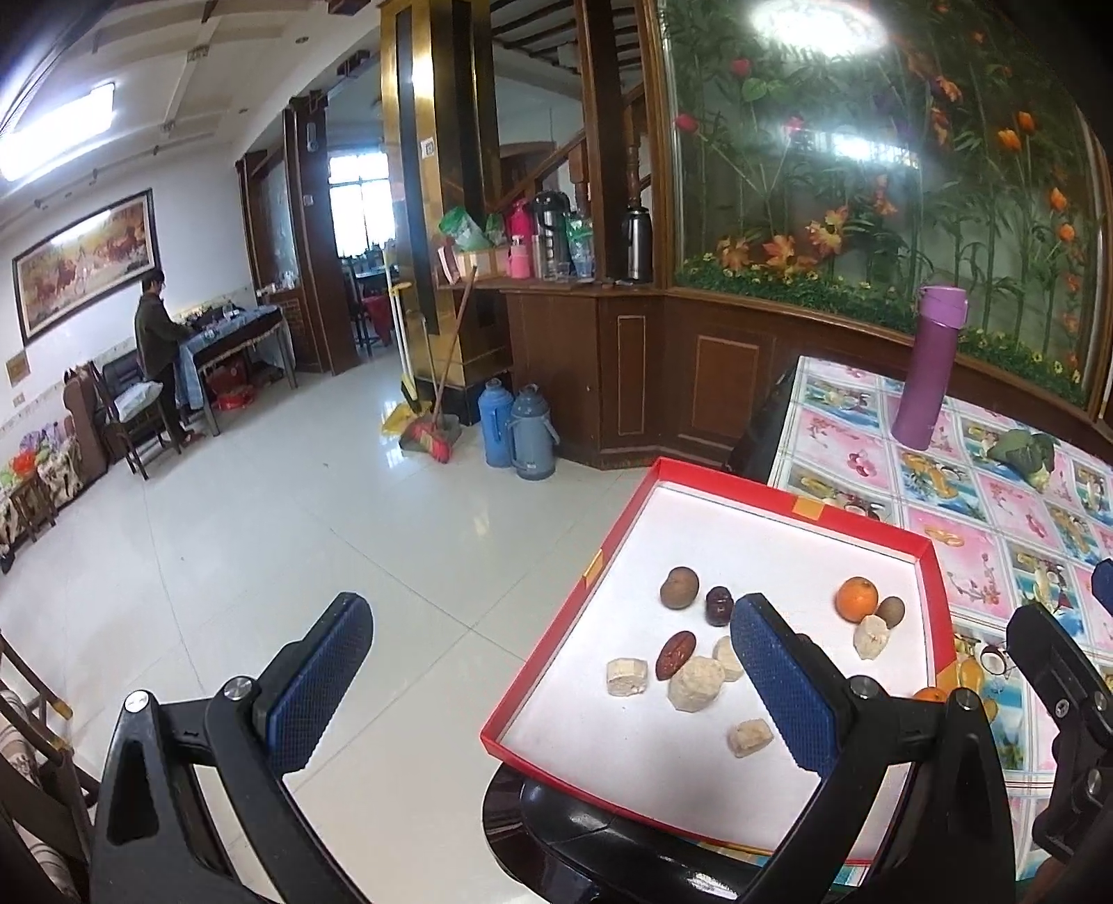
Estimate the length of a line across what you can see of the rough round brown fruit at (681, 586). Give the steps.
Physical size ~ 2.8 cm
Edges: (669, 608), (691, 569)
Size in pixels = sqrt((691 - 669)**2 + (608 - 569)**2) = 45 px
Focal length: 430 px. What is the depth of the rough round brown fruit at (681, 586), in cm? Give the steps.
Depth = focal length * physical size / size in pixels = 430 * 2.8 / 45 = 26.8 cm
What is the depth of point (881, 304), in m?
1.030
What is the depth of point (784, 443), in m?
0.426
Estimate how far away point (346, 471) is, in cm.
193.3
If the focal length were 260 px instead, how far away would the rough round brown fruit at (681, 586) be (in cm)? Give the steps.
Depth = focal length * physical size / size in pixels = 260 * 2.8 / 45 = 16.2 cm
